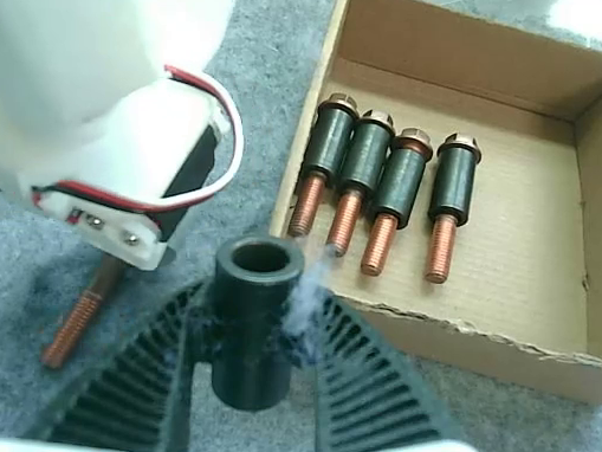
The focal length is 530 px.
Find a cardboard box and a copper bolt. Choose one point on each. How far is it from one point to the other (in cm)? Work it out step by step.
Cardboard box: pixel (539, 307), depth ≈ 23.7 cm
Copper bolt: pixel (445, 224), depth ≈ 23.8 cm
Gap across the image ≈ 5.5 cm
Depth gap = 23.8 - 23.7 = 0.1 cm
Total distance = √(gap across the image² + depth gap²) = √(5.5² + 0.1²) = 5.5 cm
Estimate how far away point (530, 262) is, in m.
0.25
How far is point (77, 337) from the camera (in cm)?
19.9
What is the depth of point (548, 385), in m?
0.21
